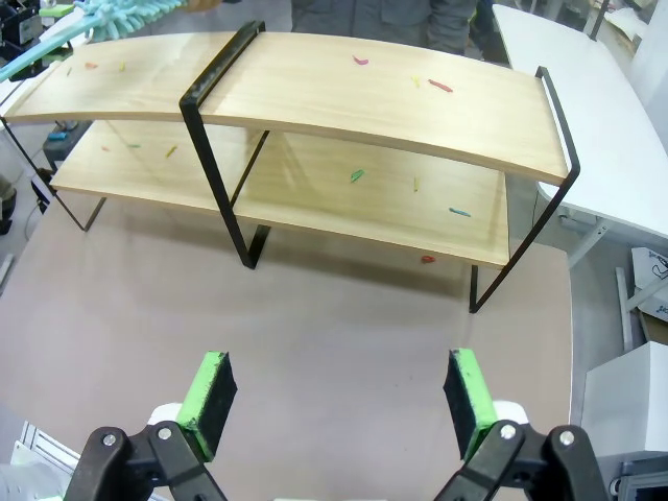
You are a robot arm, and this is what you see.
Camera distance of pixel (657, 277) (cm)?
It's 120.1 cm away.
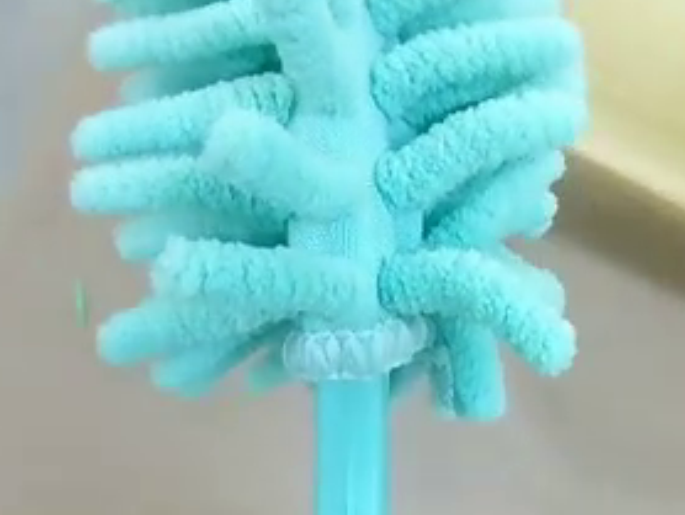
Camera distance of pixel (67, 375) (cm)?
It's 52.9 cm away.
